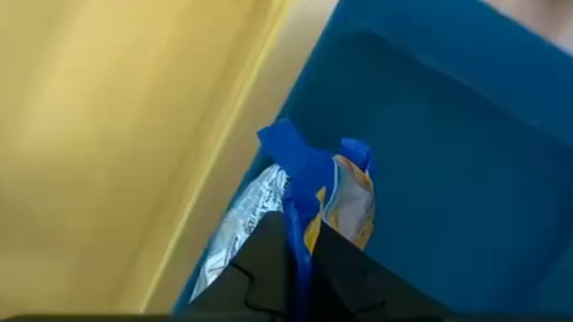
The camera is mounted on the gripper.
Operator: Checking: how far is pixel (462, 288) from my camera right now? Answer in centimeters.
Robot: about 23.2 centimeters
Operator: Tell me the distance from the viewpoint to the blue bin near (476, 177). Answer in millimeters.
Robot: about 221 millimeters
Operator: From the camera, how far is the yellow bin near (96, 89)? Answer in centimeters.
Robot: about 20.0 centimeters
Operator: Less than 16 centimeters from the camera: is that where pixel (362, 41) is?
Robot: no
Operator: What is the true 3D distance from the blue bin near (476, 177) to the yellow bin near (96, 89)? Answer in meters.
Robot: about 0.201 meters
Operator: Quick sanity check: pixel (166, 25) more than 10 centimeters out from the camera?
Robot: yes
